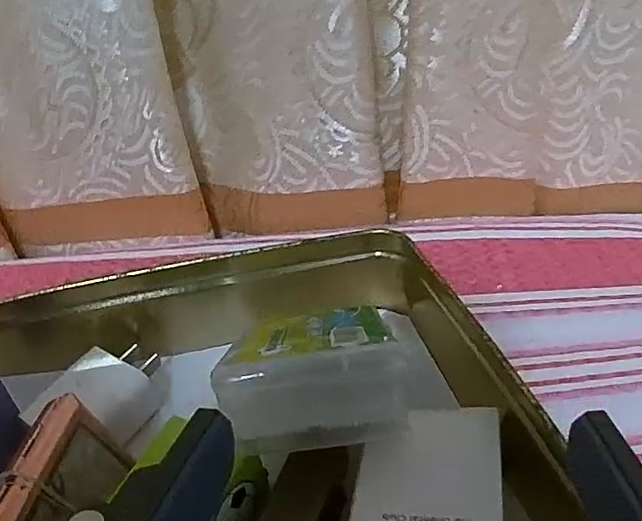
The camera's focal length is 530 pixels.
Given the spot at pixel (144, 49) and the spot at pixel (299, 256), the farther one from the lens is the spot at pixel (144, 49).
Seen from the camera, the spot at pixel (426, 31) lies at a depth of 247 mm.
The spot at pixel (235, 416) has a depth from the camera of 140 mm.
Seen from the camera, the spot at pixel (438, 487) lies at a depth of 132 mm.
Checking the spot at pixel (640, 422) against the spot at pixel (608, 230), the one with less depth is the spot at pixel (640, 422).
